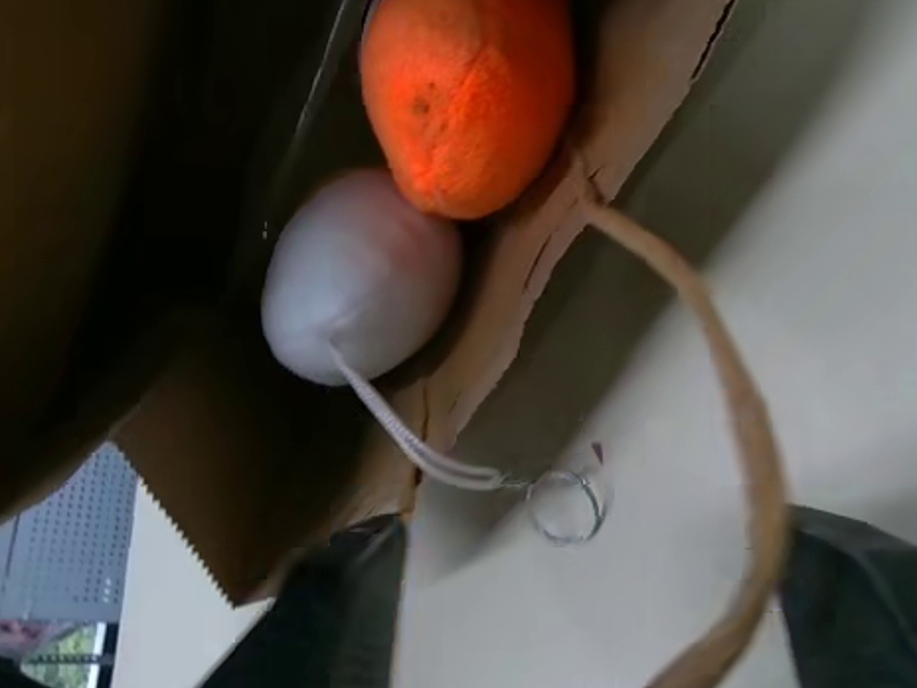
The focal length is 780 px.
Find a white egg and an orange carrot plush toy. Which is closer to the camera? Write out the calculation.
White egg: pixel (364, 265), depth ≈ 17.1 cm
Orange carrot plush toy: pixel (469, 76), depth ≈ 14.6 cm
Comparison: 14.6 < 17.1
Closer to the camera: orange carrot plush toy
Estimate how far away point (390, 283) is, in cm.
17.3
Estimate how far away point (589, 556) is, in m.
0.174
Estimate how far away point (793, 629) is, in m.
0.092
